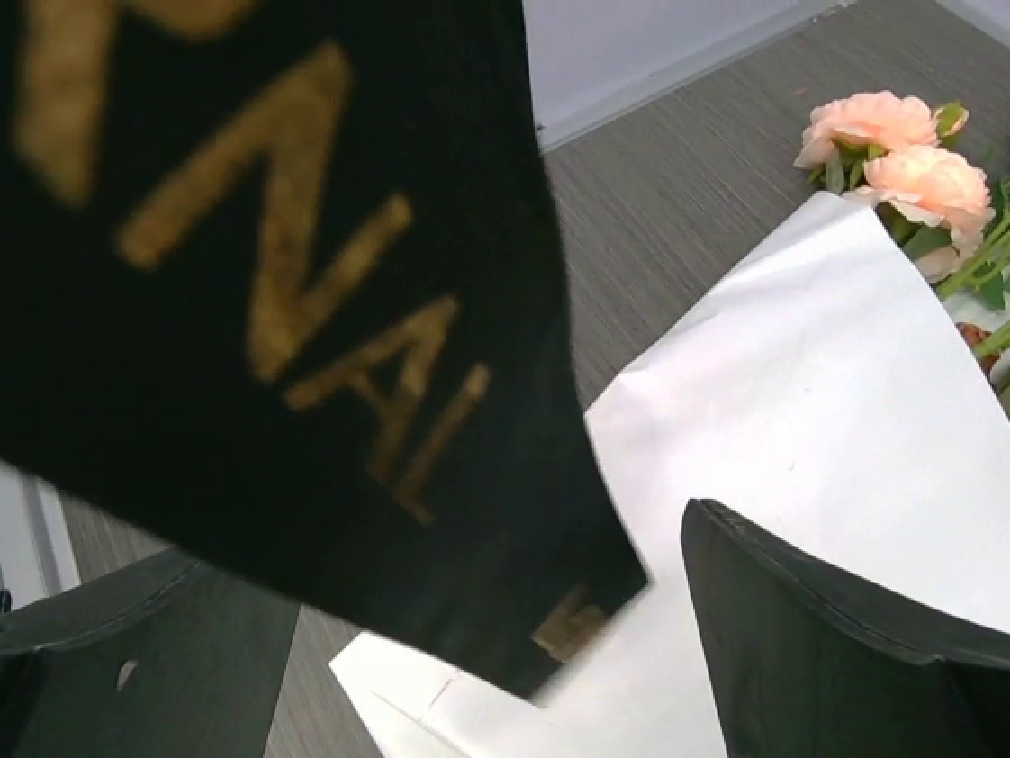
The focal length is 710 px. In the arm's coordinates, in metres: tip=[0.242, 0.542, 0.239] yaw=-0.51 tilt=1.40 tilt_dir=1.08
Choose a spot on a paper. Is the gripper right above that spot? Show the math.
Paper: at (818, 397)
Spot straight below the gripper: (547, 696)
Error right in the image: about 0.133 m
Error up in the image: about 0.121 m
Image right, in the arm's axes = (cos(yaw), sin(yaw)) = (cos(-0.51), sin(-0.51)) = (0.873, -0.488)
Image up, in the arm's axes = (-sin(yaw), cos(yaw)) = (0.488, 0.873)
Move = error right * image right + error up * image up = 0.133 * (0.873, -0.488) + 0.121 * (0.488, 0.873) = (0.175, 0.041) m
Goal = tip + move = (0.242, 0.542) + (0.175, 0.041) = (0.417, 0.583) m
Length of the move = sqrt(0.175^2 + 0.041^2) = 0.180 m
Lined up (within 0.02 m)? 0.180 >= 0.02, so no
